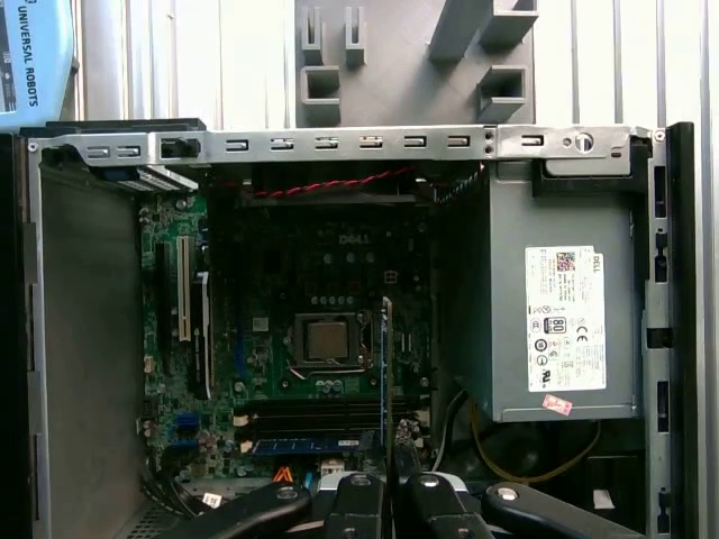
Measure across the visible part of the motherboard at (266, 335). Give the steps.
Actual span ≈ 24.3 cm
Edges: (144, 337), (432, 334)
Apparent span = √((432 - 144)² + (337 - 334)²) = 288 px
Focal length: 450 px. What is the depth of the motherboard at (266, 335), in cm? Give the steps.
Depth = focal length × actual span / apparent span = 450 × 24.3 / 288 = 38.0 cm
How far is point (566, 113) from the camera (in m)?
0.40
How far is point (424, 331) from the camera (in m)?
0.38
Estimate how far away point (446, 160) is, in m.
0.23
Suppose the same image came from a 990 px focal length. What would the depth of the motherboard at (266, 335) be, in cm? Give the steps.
Depth = focal length × actual span / apparent span = 990 × 24.3 / 288 = 83.5 cm
